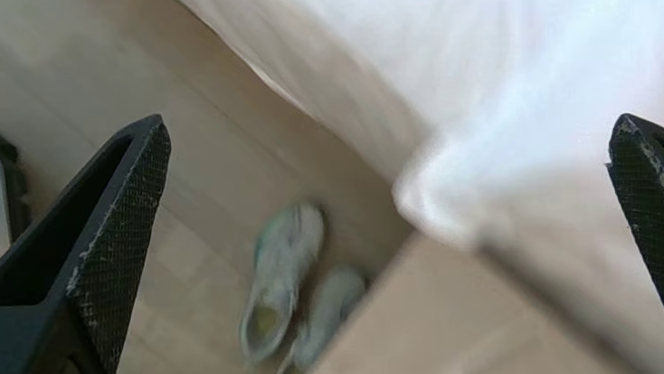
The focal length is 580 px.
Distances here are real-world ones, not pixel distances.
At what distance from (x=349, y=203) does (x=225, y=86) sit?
0.331 m

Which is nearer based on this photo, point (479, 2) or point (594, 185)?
point (594, 185)

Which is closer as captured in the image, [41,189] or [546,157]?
[546,157]

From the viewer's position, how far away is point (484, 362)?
1.992 ft

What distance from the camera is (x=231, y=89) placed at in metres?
1.134

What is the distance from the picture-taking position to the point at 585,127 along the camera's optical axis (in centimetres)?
48.9

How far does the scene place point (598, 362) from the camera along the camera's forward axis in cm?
62.5

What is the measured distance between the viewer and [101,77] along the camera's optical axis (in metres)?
1.132

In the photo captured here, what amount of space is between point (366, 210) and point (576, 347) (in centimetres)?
56.5

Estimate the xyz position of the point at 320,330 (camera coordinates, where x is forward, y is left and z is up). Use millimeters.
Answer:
(1055, 20, -252)

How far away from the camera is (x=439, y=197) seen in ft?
1.832

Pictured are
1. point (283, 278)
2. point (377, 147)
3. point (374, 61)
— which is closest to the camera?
point (374, 61)

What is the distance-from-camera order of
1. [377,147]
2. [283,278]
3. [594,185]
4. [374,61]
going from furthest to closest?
[283,278] → [377,147] → [374,61] → [594,185]

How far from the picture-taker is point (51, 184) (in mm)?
1108

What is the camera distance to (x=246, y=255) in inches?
44.47

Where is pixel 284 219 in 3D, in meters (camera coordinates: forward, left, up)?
(1.130, 0.091, -0.060)

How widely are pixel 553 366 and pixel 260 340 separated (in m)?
0.588

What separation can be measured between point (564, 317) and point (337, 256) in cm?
55.8

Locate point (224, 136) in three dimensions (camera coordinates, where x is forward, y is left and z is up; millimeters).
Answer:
(1136, 208, 100)

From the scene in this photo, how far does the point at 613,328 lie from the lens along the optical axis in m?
0.586

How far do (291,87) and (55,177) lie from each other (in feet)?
2.075

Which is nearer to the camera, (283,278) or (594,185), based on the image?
(594,185)

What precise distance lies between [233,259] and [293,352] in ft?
0.680
